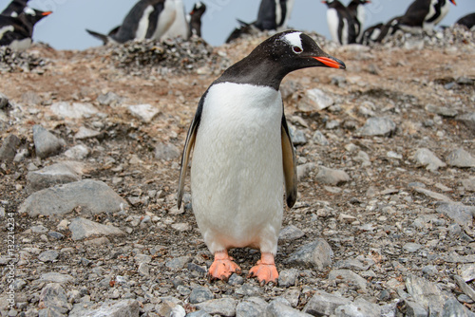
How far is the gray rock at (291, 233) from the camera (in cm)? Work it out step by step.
Opposite edges: (279, 239), (304, 232)
True span ≈ 18.4 cm
Apparent span = √((304 - 279)² + (239 - 232)²) = 26 px
Focal length ≈ 440 px
Distance from the camera = focal length × true span / apparent span = 440 × 18.4 / 26 = 311.4 cm
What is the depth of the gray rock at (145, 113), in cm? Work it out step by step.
Opposite edges: (129, 105), (152, 119)
True span ≈ 30.5 cm
Apparent span = √((152 - 129)² + (119 - 105)²) = 27 px
Distance from the camera = focal length × true span / apparent span = 440 × 30.5 / 27 = 497.0 cm
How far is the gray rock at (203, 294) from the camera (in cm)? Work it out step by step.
Opposite edges: (189, 301), (213, 294)
True span ≈ 12.5 cm
Apparent span = √((213 - 189)² + (301 - 294)²) = 25 px
Distance from the camera = focal length × true span / apparent span = 440 × 12.5 / 25 = 220.0 cm
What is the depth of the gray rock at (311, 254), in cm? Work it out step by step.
Opposite edges: (284, 260), (331, 260)
True span ≈ 28.3 cm
Apparent span = 331 - 284 = 47 px
Distance from the camera = focal length × true span / apparent span = 440 × 28.3 / 47 = 264.9 cm
